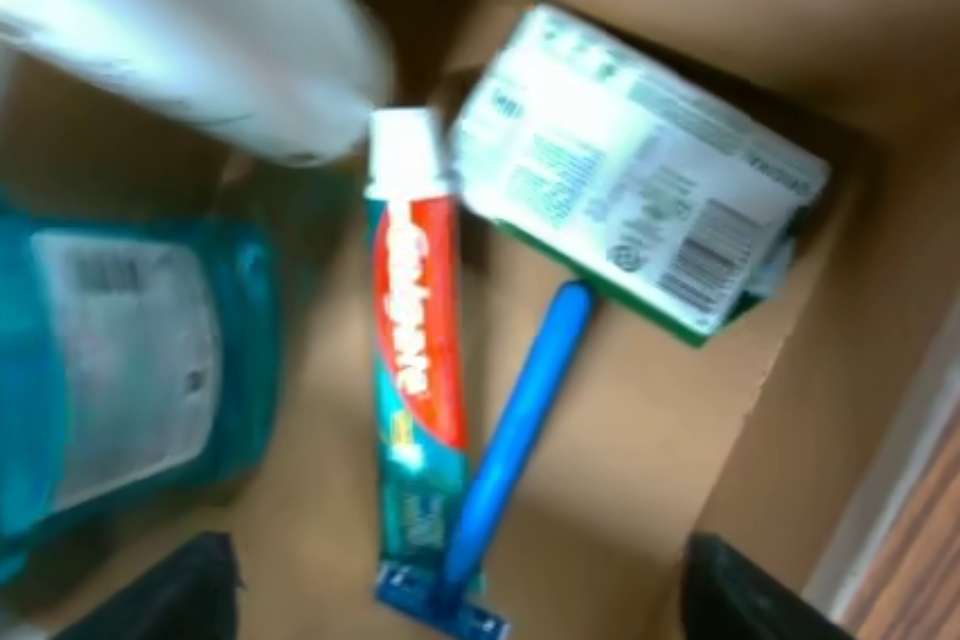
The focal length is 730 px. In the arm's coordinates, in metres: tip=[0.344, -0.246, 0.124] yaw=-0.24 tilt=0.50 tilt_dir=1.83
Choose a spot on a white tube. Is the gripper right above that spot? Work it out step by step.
White tube: pixel (127, 16)
Where the gripper would land: (569, 416)
Error right in the picture ≈ -0.048 m
Error up in the picture ≈ 0.074 m
Picture right, in the arm's axes = (cos(yaw), sin(yaw)) = (cos(-0.24), sin(-0.24)) = (0.971, -0.238)
Picture up, in the arm's axes = (-sin(yaw), cos(yaw)) = (0.238, 0.971)
Move = error right * picture right + error up * picture up = -0.048 * (0.971, -0.238) + 0.074 * (0.238, 0.971) = (-0.029, 0.083) m
New position = tip + move = (0.344, -0.246) + (-0.029, 0.083) = (0.315, -0.163) m
Length of the move = sqrt((-0.029)^2 + 0.083^2) = 0.088 m
Lined up (within 0.02 m)? 0.088 >= 0.02, so no
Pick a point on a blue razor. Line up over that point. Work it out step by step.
Blue razor: pixel (510, 445)
Where the gripper would land: (569, 416)
Error right in the picture ≈ -0.016 m
Error up in the picture ≈ -0.008 m
Picture right, in the arm's axes = (cos(yaw), sin(yaw)) = (cos(-0.24), sin(-0.24)) = (0.971, -0.238)
Picture up, in the arm's axes = (-sin(yaw), cos(yaw)) = (0.238, 0.971)
Move = error right * picture right + error up * picture up = -0.016 * (0.971, -0.238) + (-0.008) * (0.238, 0.971) = (-0.017, -0.004) m
New position = tip + move = (0.344, -0.246) + (-0.017, -0.004) = (0.327, -0.250) m
Length of the move = sqrt((-0.017)^2 + (-0.004)^2) = 0.017 m
Lined up to begin with (within 0.02 m)? 0.017 < 0.02, so yes
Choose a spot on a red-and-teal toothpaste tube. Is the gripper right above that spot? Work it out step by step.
Red-and-teal toothpaste tube: pixel (415, 354)
Where the gripper would land: (569, 416)
Error right in the picture ≈ -0.039 m
Error up in the picture ≈ 0.019 m
Picture right, in the arm's axes = (cos(yaw), sin(yaw)) = (cos(-0.24), sin(-0.24)) = (0.971, -0.238)
Picture up, in the arm's axes = (-sin(yaw), cos(yaw)) = (0.238, 0.971)
Move = error right * picture right + error up * picture up = -0.039 * (0.971, -0.238) + 0.019 * (0.238, 0.971) = (-0.033, 0.028) m
New position = tip + move = (0.344, -0.246) + (-0.033, 0.028) = (0.311, -0.218) m
Length of the move = sqrt((-0.033)^2 + 0.028^2) = 0.043 m
Lined up (within 0.02 m)? 0.043 >= 0.02, so no
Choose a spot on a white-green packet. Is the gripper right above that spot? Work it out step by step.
White-green packet: pixel (645, 172)
Where the gripper would land: (569, 416)
Error right in the picture ≈ 0.022 m
Error up in the picture ≈ 0.067 m
Picture right, in the arm's axes = (cos(yaw), sin(yaw)) = (cos(-0.24), sin(-0.24)) = (0.971, -0.238)
Picture up, in the arm's axes = (-sin(yaw), cos(yaw)) = (0.238, 0.971)
Move = error right * picture right + error up * picture up = 0.022 * (0.971, -0.238) + 0.067 * (0.238, 0.971) = (0.037, 0.060) m
New position = tip + move = (0.344, -0.246) + (0.037, 0.060) = (0.381, -0.186) m
Length of the move = sqrt(0.037^2 + 0.060^2) = 0.070 m
Lined up (within 0.02 m)? 0.070 >= 0.02, so no
